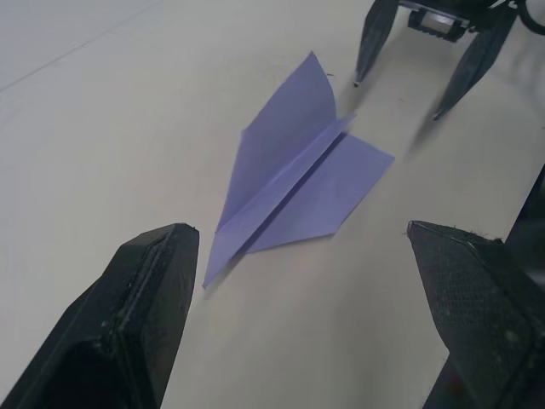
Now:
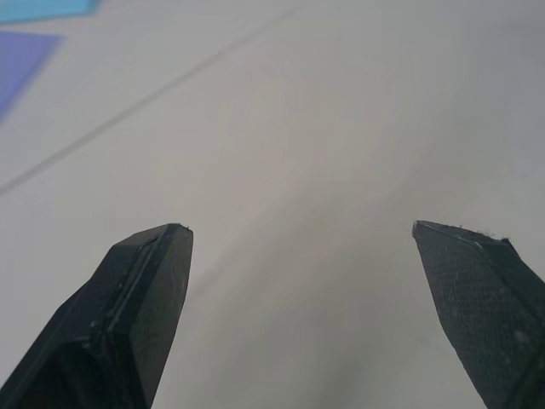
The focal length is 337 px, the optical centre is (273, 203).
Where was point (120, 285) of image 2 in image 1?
on the gripper
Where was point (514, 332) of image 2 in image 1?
on the gripper
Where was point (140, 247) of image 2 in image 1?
on the gripper
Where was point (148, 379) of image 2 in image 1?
on the gripper
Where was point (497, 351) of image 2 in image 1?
on the gripper
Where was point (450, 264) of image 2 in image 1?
on the gripper
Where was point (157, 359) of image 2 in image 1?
on the gripper
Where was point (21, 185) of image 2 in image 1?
out of view
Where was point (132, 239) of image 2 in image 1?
on the gripper
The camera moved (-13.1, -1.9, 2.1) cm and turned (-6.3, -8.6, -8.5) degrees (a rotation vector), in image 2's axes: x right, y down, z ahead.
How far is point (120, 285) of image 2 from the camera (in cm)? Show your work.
Match in image 1: it moves with the camera, so can't triangulate
Depth by eye ≈ 6.2 cm
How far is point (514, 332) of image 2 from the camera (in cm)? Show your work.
Match in image 1: it moves with the camera, so can't triangulate
Depth by eye ≈ 5.9 cm
